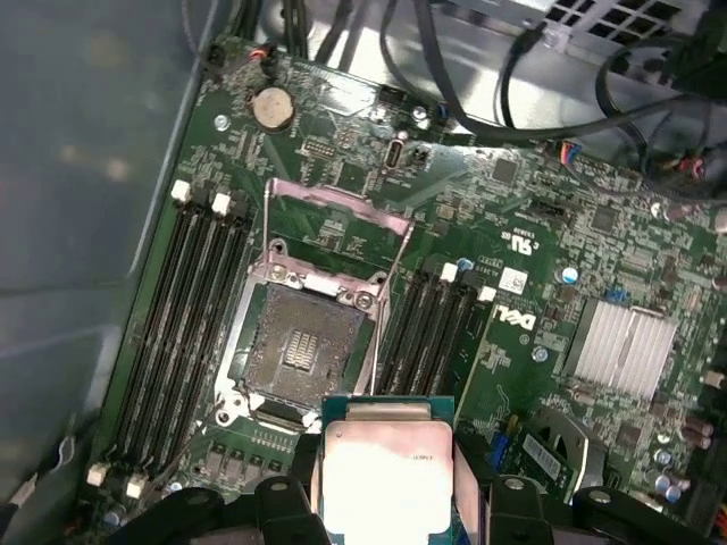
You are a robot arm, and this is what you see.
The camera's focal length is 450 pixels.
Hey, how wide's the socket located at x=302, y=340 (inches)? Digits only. 1.9
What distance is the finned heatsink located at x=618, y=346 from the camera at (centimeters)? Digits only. 22.9
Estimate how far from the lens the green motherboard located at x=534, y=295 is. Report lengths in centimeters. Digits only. 24.0
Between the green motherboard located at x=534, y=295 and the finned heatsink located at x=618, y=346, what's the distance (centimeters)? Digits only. 4.8
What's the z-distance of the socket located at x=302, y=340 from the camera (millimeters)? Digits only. 233
